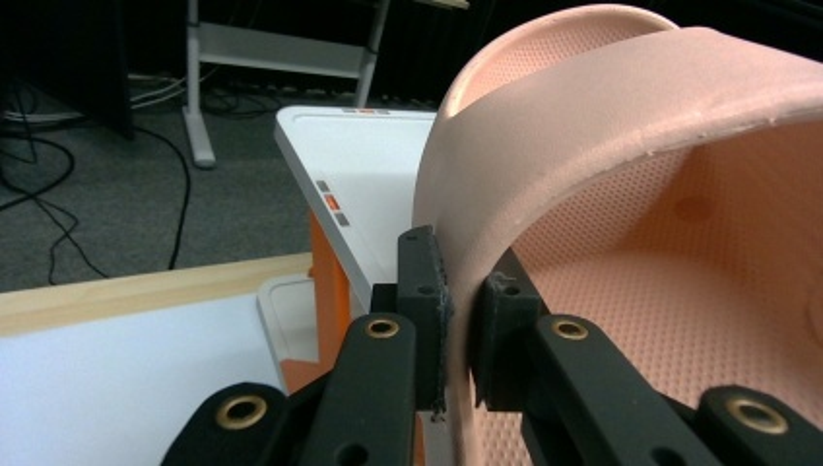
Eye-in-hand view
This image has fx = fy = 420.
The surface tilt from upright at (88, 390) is 90 deg.
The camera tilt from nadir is 53 deg.
